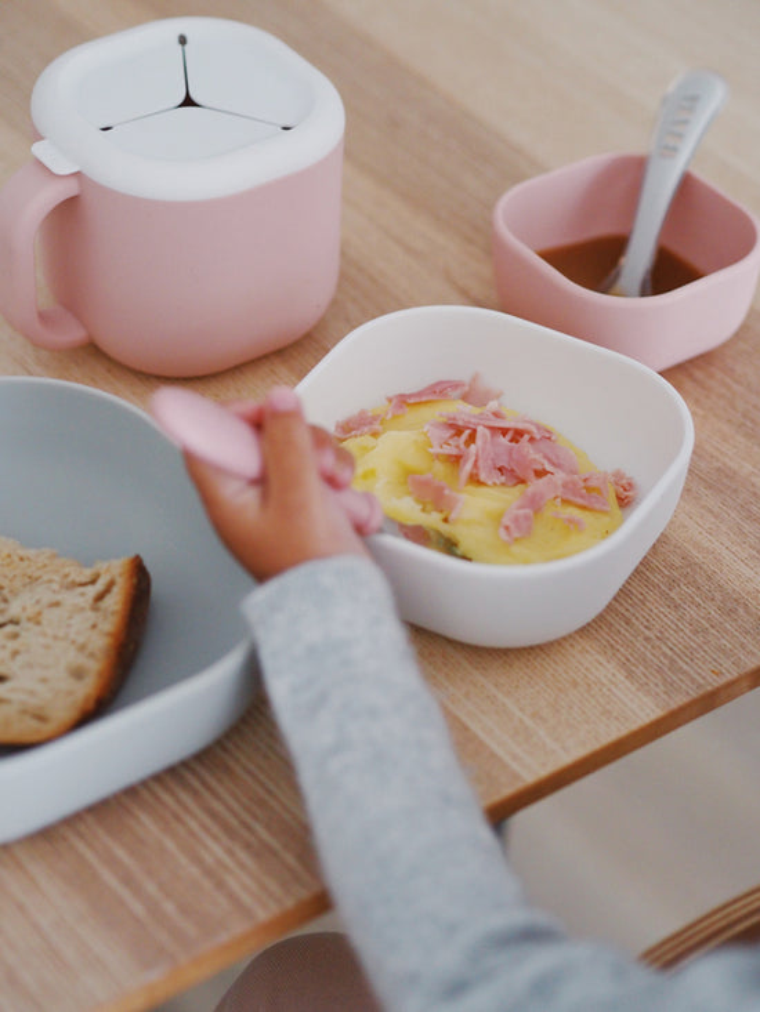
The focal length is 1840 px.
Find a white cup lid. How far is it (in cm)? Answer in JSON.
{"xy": [184, 109], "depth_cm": 58.7}
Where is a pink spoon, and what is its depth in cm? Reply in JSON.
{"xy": [236, 445], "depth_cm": 46.5}
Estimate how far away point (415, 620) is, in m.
0.517
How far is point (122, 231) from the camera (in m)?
0.556
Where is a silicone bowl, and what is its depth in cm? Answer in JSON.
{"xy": [545, 396], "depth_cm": 57.9}
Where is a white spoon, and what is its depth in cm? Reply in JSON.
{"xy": [665, 173], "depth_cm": 63.6}
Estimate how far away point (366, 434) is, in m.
0.547
